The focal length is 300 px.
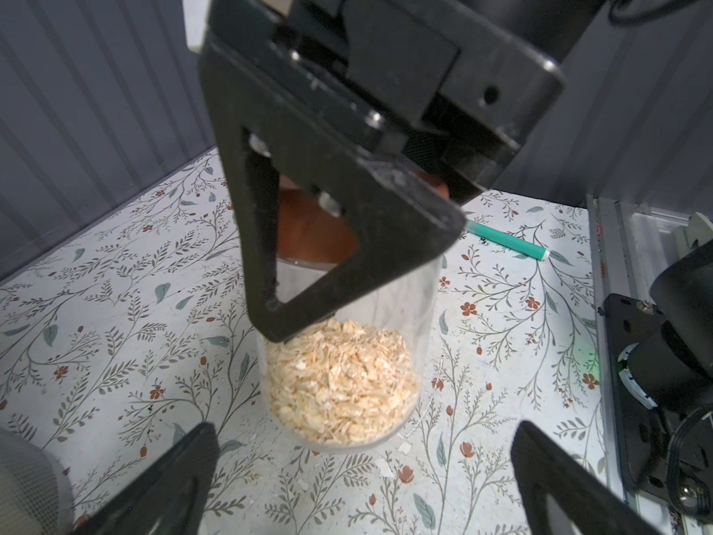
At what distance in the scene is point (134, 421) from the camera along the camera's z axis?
11.30 inches

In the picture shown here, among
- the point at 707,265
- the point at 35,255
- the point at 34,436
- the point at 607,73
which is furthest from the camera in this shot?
the point at 35,255

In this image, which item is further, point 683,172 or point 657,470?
point 683,172

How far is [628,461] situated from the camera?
243 millimetres

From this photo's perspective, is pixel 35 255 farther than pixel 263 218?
Yes

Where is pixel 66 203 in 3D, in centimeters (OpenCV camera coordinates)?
(-45.3, -9.4, 47.8)

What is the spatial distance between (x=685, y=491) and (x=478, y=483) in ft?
0.51

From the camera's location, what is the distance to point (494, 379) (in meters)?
0.30

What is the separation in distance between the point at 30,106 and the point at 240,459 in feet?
1.70

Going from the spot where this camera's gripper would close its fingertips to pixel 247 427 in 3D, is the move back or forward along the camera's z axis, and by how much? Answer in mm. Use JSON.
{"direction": "forward", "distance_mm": 185}

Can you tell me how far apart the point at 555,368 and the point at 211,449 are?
333 millimetres

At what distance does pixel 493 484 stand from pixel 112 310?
1.460 ft

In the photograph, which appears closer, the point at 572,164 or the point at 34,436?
the point at 34,436

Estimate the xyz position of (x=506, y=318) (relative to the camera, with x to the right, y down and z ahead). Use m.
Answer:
(0.174, 0.056, 0.345)

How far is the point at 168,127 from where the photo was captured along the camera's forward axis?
58.6 centimetres

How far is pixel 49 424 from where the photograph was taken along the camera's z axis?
0.944ft

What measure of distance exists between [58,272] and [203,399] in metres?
0.30

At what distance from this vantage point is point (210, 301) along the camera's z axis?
37.7 centimetres

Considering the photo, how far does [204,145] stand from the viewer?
0.67 m

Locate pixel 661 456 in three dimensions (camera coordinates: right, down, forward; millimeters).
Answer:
(254, 148, 244)

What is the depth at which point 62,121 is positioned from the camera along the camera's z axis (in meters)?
0.45

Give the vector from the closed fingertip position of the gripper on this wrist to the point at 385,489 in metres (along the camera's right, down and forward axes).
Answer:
(0.021, 0.120, 0.150)

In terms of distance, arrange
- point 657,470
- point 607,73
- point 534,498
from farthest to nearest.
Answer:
point 607,73
point 657,470
point 534,498

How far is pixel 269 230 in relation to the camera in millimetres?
88

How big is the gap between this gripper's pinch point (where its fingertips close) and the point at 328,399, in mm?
25

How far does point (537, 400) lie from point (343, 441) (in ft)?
0.82

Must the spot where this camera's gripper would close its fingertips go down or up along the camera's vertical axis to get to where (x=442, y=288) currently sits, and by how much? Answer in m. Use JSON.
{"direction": "up", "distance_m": 0.026}
